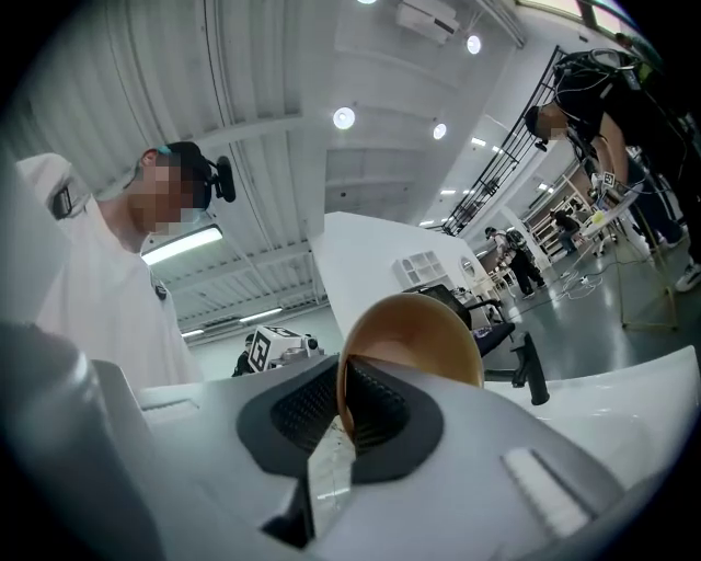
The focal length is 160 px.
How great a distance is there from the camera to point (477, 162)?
5086mm

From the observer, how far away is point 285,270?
353.9cm

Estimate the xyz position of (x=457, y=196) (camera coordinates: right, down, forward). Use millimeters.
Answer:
(5518, -3914, 6863)

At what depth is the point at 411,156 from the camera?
18.073 ft

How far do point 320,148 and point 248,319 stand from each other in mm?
4669

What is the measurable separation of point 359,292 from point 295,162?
7.255 ft

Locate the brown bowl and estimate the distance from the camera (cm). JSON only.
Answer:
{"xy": [423, 335], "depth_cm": 13.4}

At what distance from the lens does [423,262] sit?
3305mm

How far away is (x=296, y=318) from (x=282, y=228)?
362.5 centimetres

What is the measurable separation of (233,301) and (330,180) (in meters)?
5.004

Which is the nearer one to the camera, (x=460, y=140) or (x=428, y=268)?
(x=428, y=268)

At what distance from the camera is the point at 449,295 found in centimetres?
144.9

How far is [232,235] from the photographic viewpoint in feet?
6.732

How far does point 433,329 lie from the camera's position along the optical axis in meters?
0.132

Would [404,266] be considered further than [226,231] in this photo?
Yes

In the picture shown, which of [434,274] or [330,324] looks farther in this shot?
[330,324]

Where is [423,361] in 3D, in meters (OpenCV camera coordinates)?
(0.070, 0.078, 0.133)

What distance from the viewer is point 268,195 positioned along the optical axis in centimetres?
183.7
